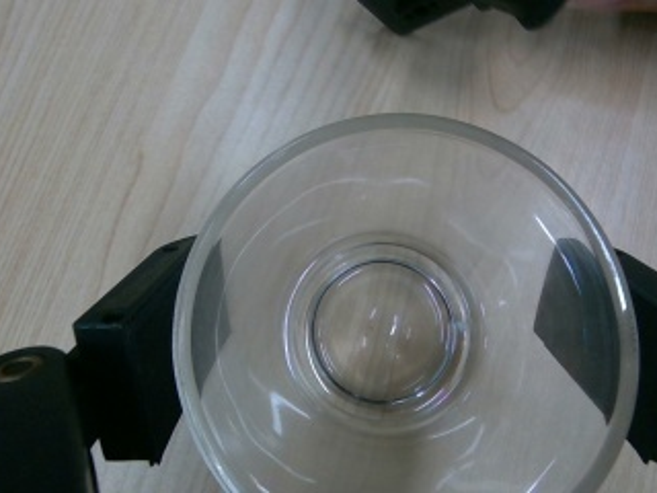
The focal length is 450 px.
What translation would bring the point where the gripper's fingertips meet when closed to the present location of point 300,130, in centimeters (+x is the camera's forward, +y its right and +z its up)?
(6.1, -2.4, 5.3)

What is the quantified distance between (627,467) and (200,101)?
0.202 m

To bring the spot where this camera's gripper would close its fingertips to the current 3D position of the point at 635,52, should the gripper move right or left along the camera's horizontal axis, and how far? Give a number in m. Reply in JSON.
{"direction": "right", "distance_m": 0.105}

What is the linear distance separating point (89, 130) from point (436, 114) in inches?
5.48

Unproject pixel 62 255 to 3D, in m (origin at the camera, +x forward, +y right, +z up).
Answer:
(0.174, -0.102, -0.004)

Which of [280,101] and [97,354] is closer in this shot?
[97,354]

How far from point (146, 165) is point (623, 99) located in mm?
185

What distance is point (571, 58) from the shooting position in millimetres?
168

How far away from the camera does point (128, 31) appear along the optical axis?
7.48 inches

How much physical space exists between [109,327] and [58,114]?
0.157 metres

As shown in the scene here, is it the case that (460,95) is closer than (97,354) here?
No

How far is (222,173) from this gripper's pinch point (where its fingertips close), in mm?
89

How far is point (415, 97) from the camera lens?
0.563ft

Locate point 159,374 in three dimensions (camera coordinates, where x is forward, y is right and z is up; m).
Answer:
(0.076, -0.029, -0.022)

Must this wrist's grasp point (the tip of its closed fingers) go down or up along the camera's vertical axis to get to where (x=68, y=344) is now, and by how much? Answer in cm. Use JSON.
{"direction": "down", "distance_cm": 2.9}

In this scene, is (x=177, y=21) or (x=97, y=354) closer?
(x=97, y=354)

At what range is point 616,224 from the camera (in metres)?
0.156

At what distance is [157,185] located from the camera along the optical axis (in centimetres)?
17.6

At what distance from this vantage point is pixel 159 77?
0.185 metres

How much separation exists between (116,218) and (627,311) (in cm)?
16.9

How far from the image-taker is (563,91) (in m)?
0.166

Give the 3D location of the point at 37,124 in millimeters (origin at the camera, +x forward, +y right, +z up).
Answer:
(186, -119, 50)

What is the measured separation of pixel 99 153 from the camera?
0.181m

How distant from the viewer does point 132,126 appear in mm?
182
